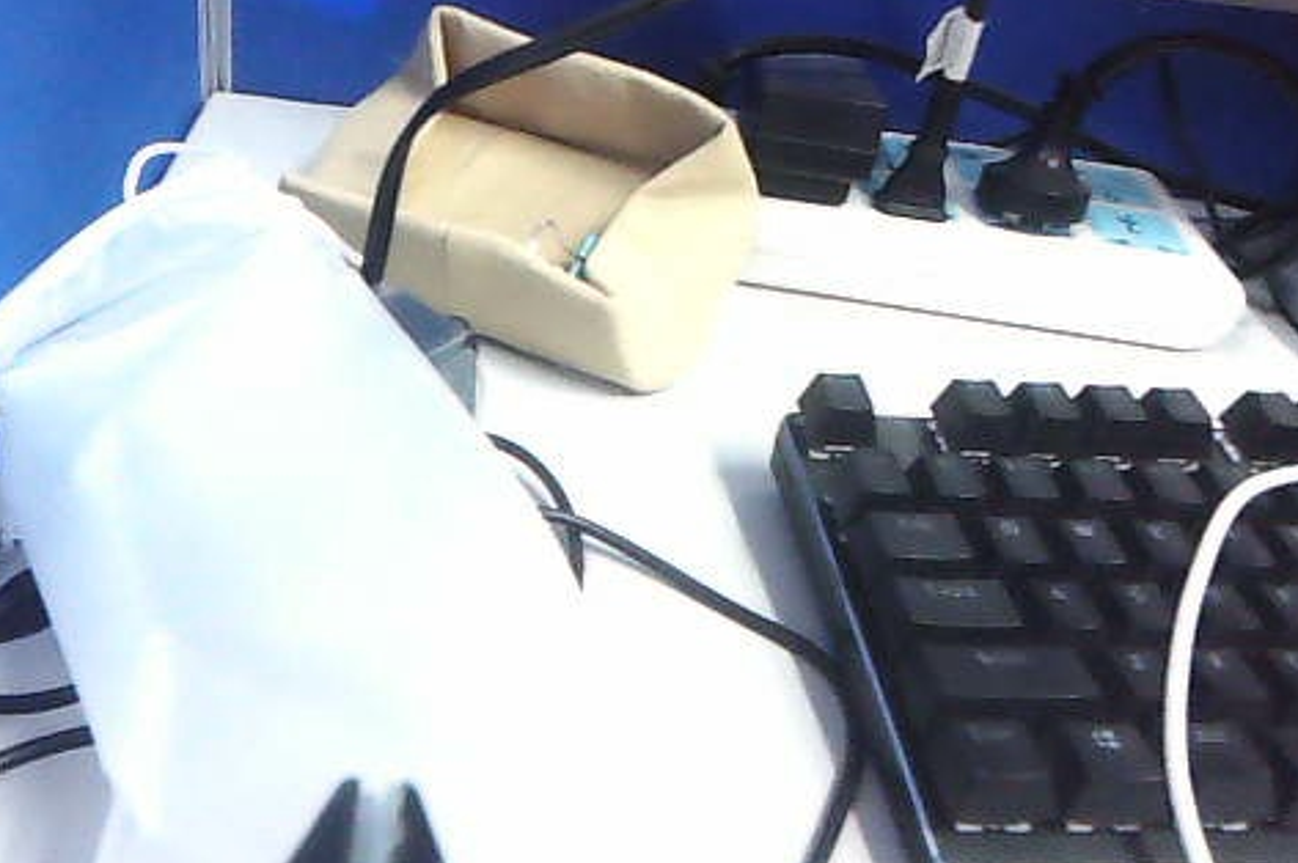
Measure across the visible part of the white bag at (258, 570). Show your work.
Real size ~ 9.6 cm
Edge pixels: (51, 610), (538, 517)
Apparent size = sqrt((538 - 51)**2 + (610 - 517)**2) = 496 px
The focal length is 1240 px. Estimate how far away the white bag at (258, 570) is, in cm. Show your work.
Depth = focal length * real size / apparent size = 1240 * 9.6 / 496 = 24.0 cm
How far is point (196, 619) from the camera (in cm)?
23.7
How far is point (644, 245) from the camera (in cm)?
39.3
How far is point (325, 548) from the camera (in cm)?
24.7
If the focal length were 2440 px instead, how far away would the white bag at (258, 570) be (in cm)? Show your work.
Depth = focal length * real size / apparent size = 2440 * 9.6 / 496 = 47.2 cm
